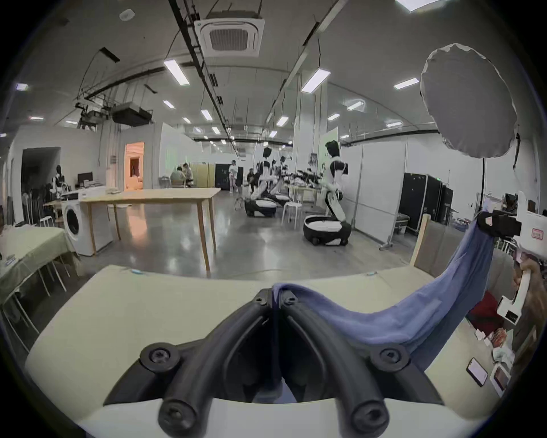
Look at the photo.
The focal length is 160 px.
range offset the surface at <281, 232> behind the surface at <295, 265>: 1.02 m.
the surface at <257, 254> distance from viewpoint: 1.96 m.
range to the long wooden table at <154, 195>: 1.29 m.
